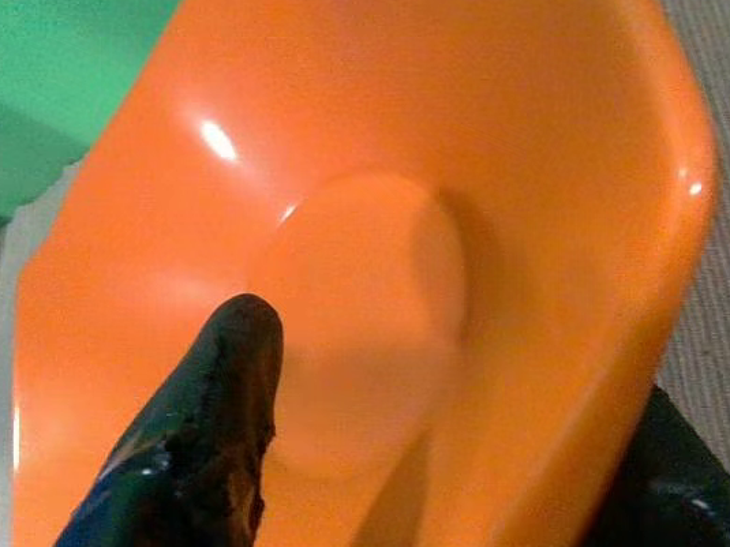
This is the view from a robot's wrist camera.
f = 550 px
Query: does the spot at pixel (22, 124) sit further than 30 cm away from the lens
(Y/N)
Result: Y
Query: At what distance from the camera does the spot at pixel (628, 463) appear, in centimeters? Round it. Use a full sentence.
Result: Seen from the camera, the spot at pixel (628, 463) lies at a depth of 6 cm.
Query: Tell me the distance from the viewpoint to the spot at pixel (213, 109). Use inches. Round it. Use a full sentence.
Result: The distance between the lens and the spot at pixel (213, 109) is 7 in.
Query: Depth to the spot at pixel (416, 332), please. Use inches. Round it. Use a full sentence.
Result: Along the camera's viewing axis, the spot at pixel (416, 332) is 5 in out.
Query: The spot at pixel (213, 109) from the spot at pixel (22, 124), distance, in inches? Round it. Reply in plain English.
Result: Straight-line distance, the spot at pixel (213, 109) to the spot at pixel (22, 124): 10 in.
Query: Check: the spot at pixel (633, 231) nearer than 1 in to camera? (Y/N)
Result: N
